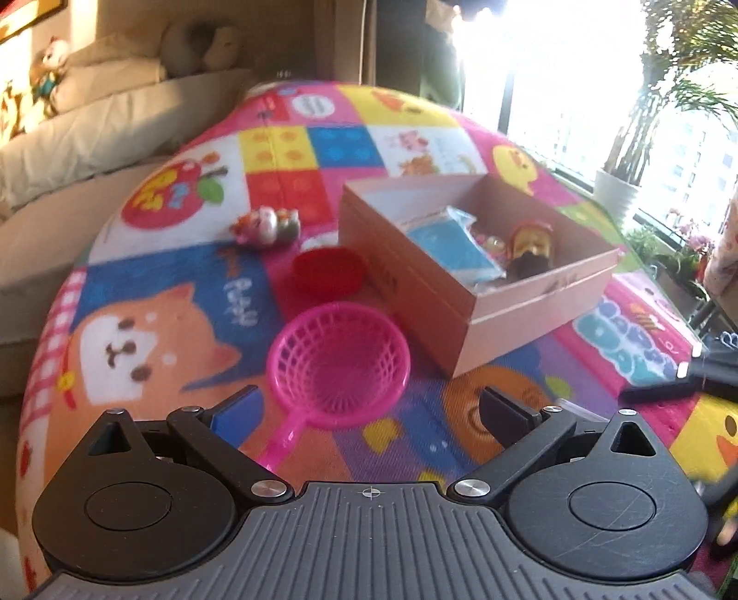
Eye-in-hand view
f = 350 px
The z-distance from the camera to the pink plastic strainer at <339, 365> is 21.3 cm.
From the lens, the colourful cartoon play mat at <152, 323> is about 23.4 cm away.
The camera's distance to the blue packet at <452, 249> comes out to 25.8 cm.
